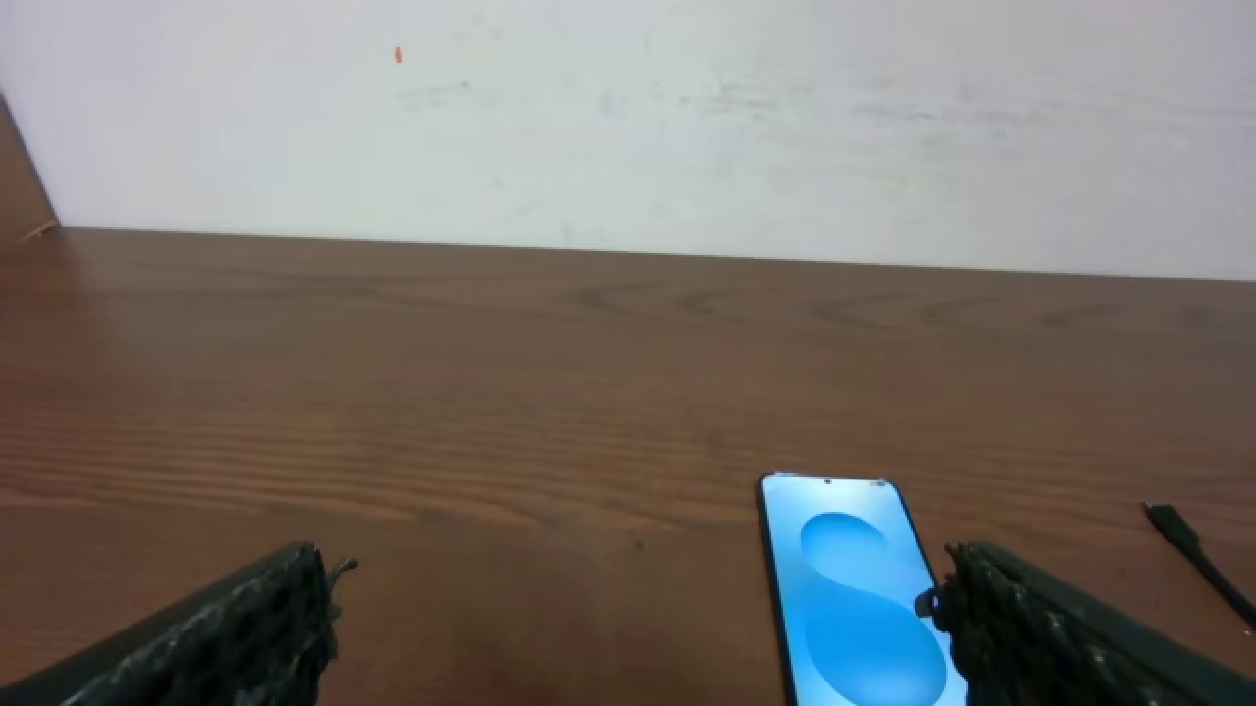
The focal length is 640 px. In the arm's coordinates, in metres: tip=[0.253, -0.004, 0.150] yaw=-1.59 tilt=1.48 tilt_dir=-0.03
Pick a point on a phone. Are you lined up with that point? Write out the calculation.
Phone: pixel (866, 654)
Going straight down, the gripper lands: below the image
Gap right in the image ≈ 0.105 m
Gap up in the image ≈ 0.092 m
Image right, in the arm's axes = (cos(yaw), sin(yaw)) = (cos(-1.59), sin(-1.59)) = (-0.019, -1.000)
Image up, in the arm's axes = (-sin(yaw), cos(yaw)) = (1.000, -0.019)
Move = gap right × image right + gap up × image up = 0.105 × (-0.019, -1.000) + 0.092 × (1.000, -0.019) = (0.090, -0.107) m
Target = tip + move = (0.253, -0.004) + (0.090, -0.107) = (0.343, -0.111) m
Length of the move = √(0.090² + (-0.107)²) = 0.140 m
Lined up (within 0.02 m)? 0.140 ≥ 0.02, so no
